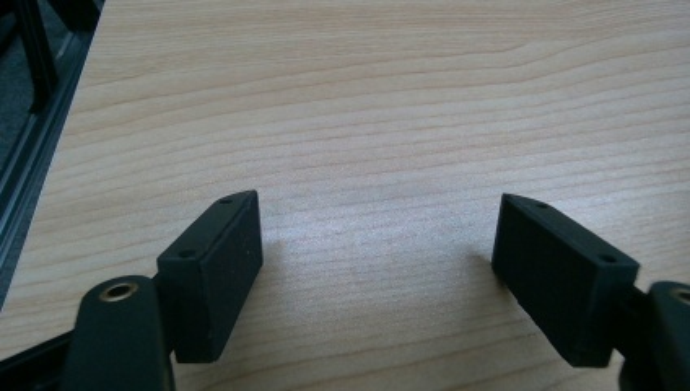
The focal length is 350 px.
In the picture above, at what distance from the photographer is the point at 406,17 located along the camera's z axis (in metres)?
0.16

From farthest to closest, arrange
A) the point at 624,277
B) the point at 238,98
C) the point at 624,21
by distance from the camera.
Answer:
the point at 624,21 > the point at 238,98 > the point at 624,277

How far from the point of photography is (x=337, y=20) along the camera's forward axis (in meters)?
0.16

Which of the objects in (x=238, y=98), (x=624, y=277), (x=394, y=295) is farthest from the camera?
(x=238, y=98)

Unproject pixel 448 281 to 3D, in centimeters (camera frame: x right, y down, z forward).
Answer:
(3.1, 2.5, 10.5)

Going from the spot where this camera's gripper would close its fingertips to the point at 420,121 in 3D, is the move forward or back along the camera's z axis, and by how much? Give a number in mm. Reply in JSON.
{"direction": "forward", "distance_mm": 20}

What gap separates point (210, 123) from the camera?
133mm

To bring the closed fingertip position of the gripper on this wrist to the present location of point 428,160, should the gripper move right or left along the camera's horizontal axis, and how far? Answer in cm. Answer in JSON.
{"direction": "right", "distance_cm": 2.0}

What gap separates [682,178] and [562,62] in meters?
0.06

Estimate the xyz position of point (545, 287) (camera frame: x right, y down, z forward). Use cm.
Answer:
(4.3, 1.9, 7.5)

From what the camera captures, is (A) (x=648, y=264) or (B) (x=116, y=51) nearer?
(A) (x=648, y=264)

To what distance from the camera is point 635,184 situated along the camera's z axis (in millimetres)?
121

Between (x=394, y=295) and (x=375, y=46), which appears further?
(x=375, y=46)

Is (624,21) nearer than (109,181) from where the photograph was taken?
No

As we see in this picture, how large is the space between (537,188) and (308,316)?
8.7 cm

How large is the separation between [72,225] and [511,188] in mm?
146

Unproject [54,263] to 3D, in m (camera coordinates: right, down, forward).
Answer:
(-0.089, 0.021, 0.107)

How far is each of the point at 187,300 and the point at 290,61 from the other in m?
0.11

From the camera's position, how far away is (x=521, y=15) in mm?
165

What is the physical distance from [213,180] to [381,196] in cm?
5.8

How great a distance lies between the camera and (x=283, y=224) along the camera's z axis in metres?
0.11

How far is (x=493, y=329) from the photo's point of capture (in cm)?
9.9

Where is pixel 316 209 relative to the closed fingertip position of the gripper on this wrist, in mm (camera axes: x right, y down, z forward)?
(-19, -3, 3)

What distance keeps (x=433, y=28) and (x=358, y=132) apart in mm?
69

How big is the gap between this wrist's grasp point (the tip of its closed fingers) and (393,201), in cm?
0.9

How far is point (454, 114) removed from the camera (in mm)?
135

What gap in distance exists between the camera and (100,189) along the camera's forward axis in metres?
0.12
